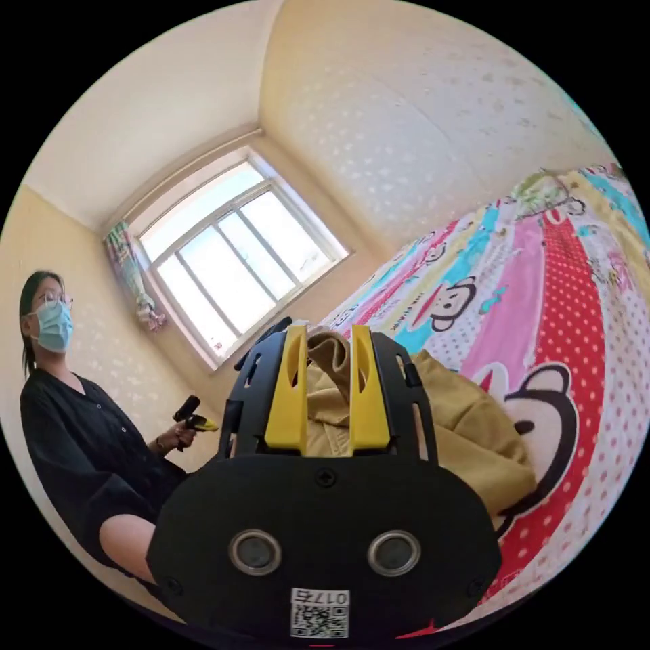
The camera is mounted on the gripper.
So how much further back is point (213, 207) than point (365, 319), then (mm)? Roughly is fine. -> 930
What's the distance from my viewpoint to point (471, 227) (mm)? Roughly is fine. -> 685
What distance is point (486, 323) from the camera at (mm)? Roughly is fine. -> 268
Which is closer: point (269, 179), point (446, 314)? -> point (446, 314)
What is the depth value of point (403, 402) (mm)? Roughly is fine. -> 70
